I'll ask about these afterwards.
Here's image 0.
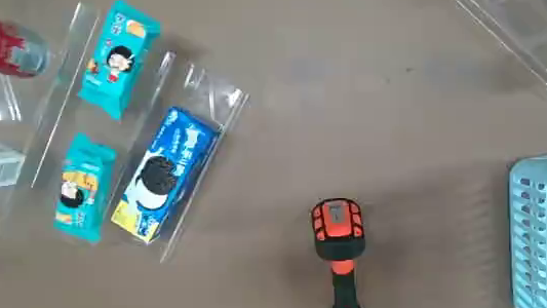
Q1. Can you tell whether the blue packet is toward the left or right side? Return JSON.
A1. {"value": "left"}

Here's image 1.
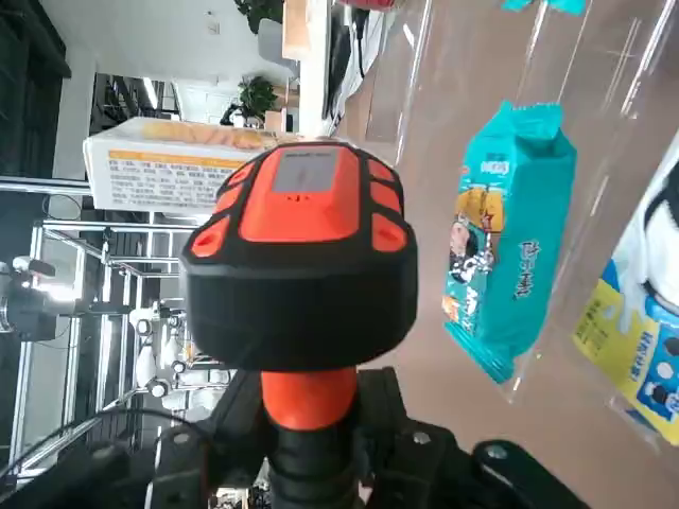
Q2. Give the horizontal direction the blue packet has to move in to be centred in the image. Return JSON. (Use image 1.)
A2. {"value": "left"}

